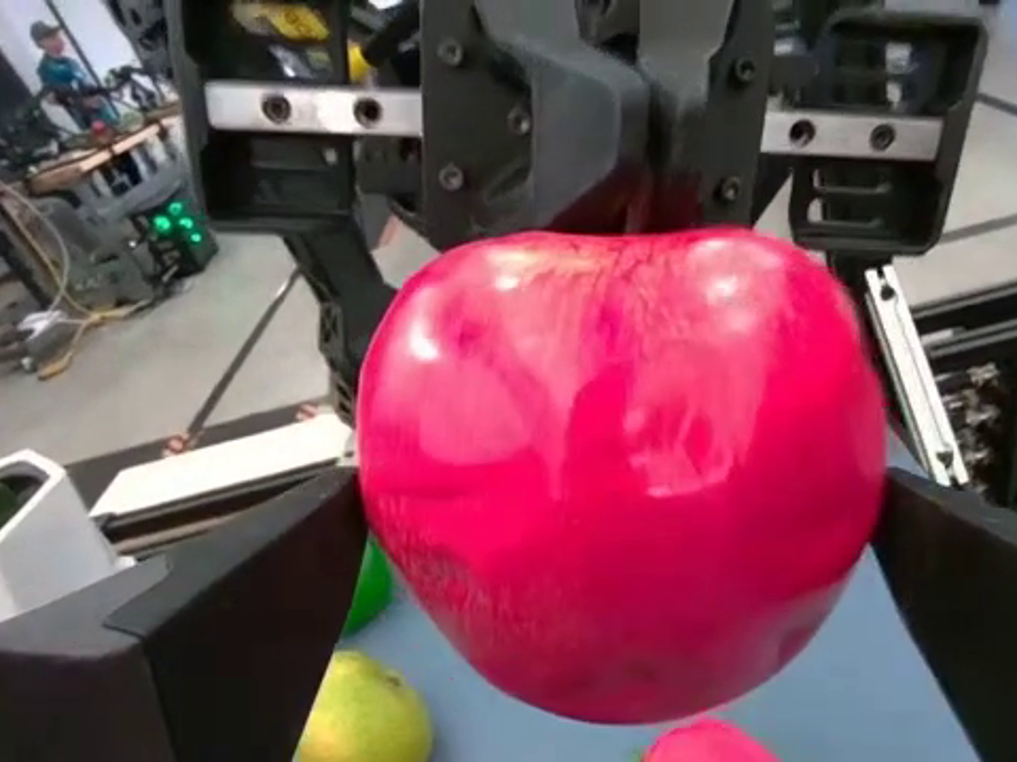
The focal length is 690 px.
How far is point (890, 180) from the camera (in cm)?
17.9
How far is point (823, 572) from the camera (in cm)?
8.8
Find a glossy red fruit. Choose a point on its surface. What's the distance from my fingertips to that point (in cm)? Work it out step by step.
Where the fingertips would meet: at (624, 507), depth: about 11.0 cm
Glossy red fruit: at (623, 405), depth: about 7.7 cm
Ahead = object depth - fingertip depth = 7.7 - 11.0 = -3.3 cm
Right of the fingertips: about -0.3 cm
Down from the fingertips: about -1.7 cm
Straight-line distance = sqrt(ahead^2 + right^2 + down^2) = sqrt((-3.3)^2 + (-0.3)^2 + (-1.7)^2) = 3.7 cm
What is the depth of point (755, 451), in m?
0.078
